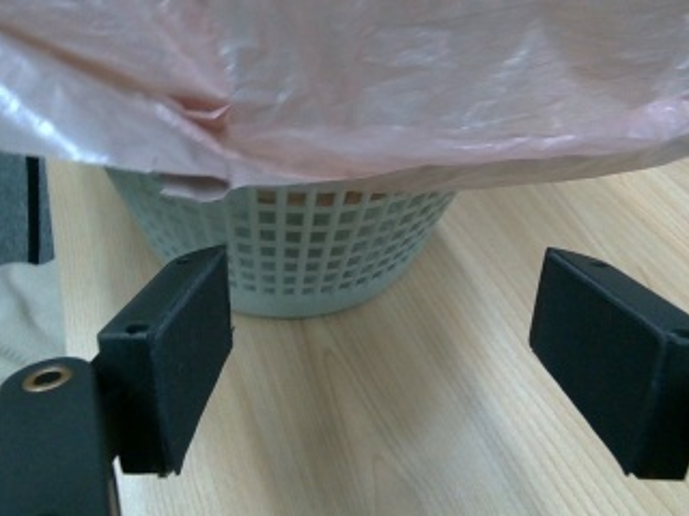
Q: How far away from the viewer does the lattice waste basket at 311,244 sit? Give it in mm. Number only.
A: 191
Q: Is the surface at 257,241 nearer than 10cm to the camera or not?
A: no
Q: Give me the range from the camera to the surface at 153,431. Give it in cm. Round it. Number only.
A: 7
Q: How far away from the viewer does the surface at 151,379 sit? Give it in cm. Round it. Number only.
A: 7
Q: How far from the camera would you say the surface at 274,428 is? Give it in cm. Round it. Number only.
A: 22
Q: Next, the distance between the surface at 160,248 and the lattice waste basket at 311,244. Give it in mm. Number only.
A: 90
